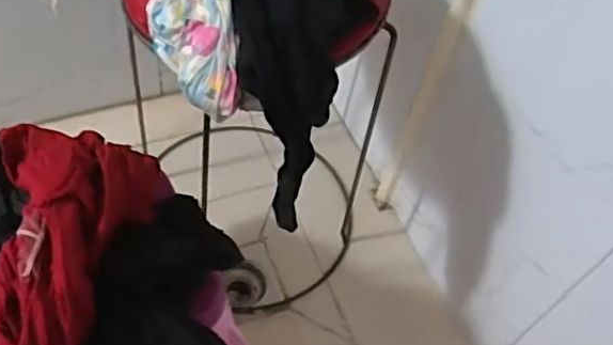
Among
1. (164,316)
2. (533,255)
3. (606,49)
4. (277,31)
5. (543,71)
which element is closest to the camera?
(164,316)

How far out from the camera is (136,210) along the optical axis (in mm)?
539

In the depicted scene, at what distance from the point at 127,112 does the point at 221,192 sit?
22.2 centimetres

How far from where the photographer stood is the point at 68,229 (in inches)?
18.44

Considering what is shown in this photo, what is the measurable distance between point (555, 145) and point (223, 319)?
15.34 inches

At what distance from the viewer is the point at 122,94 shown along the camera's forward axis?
1086 millimetres

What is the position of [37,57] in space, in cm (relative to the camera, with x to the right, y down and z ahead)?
(-43.2, -18.5, 100.1)

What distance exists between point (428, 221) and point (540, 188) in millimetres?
289

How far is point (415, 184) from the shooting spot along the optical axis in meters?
1.017

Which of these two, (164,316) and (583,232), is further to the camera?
(583,232)

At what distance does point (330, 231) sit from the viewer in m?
1.048

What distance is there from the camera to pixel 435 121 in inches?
35.87

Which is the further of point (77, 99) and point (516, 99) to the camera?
point (77, 99)

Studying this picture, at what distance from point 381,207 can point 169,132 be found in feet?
1.308

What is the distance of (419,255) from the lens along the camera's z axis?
3.466 feet

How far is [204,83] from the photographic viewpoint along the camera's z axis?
0.576 m

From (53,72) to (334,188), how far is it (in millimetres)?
511

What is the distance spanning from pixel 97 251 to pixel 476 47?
20.11 inches

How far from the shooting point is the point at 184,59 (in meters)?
0.586

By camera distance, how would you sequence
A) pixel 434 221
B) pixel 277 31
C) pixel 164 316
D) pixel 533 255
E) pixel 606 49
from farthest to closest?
pixel 434 221
pixel 533 255
pixel 606 49
pixel 277 31
pixel 164 316

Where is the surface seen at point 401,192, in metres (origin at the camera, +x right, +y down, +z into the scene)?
(0.147, 0.035, 1.059)

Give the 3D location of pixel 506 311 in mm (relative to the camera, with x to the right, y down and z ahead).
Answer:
(253, 181, 853)

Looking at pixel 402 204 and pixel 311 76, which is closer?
pixel 311 76
